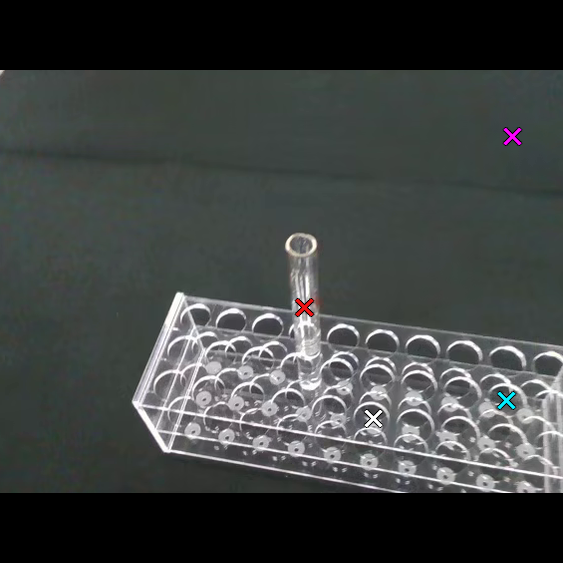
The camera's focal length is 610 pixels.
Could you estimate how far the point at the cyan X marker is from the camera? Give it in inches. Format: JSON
{"result_in": 15.5}
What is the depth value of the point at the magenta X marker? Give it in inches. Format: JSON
{"result_in": 22.6}
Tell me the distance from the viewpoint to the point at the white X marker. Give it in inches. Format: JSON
{"result_in": 15.7}
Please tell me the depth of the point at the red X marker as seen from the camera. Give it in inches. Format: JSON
{"result_in": 13.7}
